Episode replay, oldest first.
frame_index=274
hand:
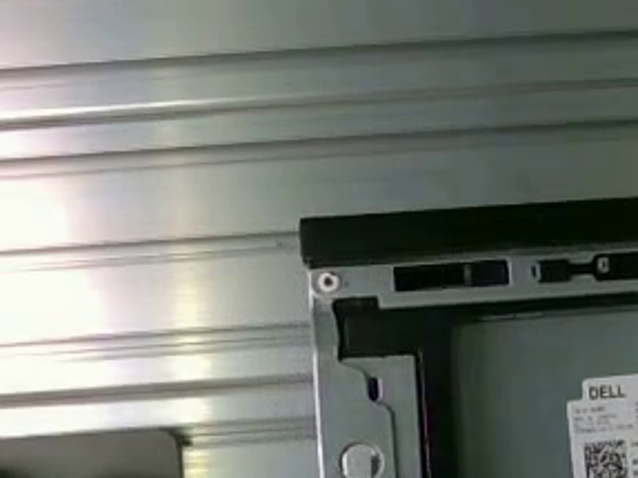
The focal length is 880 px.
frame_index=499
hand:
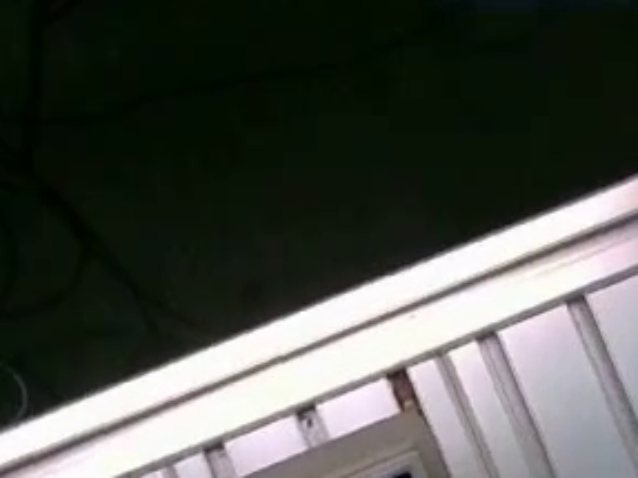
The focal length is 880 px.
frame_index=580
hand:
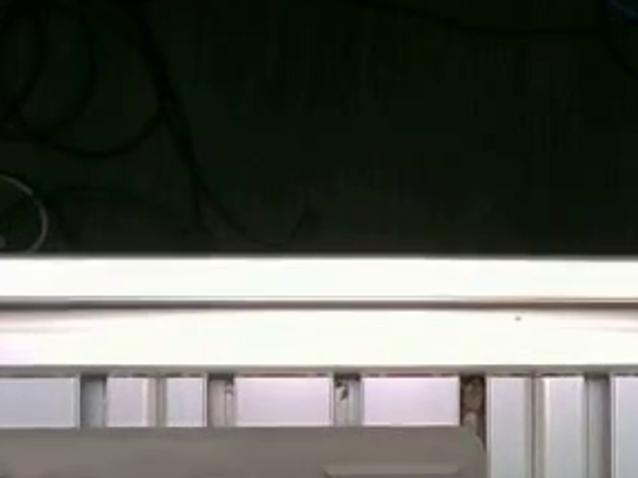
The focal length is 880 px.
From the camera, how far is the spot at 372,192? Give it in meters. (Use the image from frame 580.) The spot at 372,192 sits 1.131 m from the camera.
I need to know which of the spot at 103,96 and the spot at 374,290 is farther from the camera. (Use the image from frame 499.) Depth comparison of the spot at 103,96 and the spot at 374,290: the farther is the spot at 103,96.
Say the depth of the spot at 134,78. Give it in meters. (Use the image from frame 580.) The z-distance from the camera to the spot at 134,78 is 1.167 m.
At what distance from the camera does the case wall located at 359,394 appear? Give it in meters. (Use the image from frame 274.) The z-distance from the camera to the case wall located at 359,394 is 0.196 m.
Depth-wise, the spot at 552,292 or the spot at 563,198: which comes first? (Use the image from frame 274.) Out of the spot at 552,292 and the spot at 563,198, closest to the camera is the spot at 552,292.
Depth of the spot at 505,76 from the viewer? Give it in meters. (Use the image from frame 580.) Relative to the camera, the spot at 505,76 sits at a depth of 1.145 m.
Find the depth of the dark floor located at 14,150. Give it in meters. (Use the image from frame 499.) The dark floor located at 14,150 sits 1.240 m from the camera.
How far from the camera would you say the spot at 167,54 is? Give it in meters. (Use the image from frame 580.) From the lens, the spot at 167,54 is about 1.169 m away.
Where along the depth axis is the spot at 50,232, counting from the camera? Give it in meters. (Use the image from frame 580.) The camera depth at the spot at 50,232 is 1.144 m.
